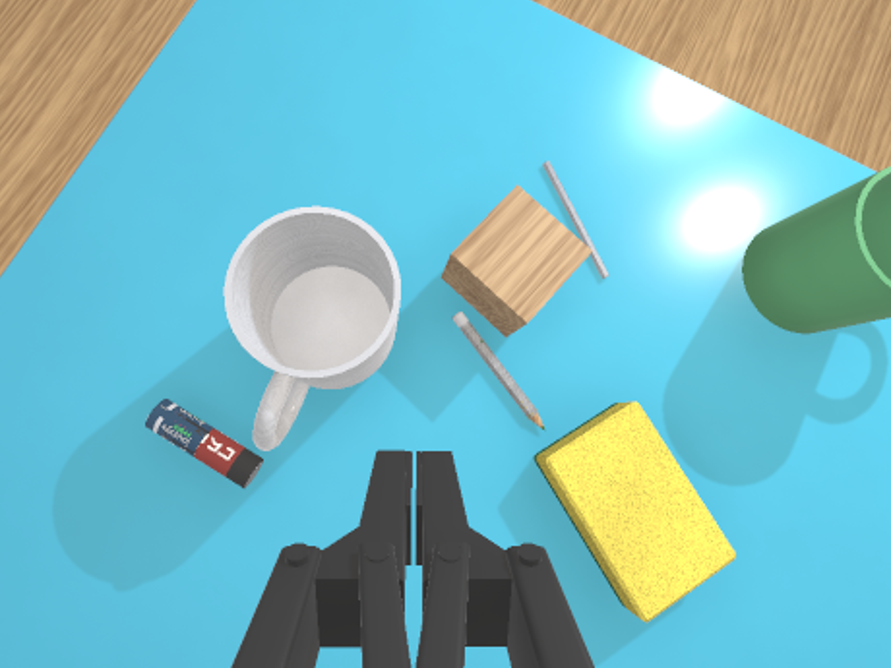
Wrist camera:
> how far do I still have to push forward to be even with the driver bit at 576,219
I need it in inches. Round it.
10 in
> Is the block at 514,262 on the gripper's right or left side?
right
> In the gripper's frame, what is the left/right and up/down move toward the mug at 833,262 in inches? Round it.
8 in to the right; 0 in up
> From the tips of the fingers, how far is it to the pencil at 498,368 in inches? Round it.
8 in
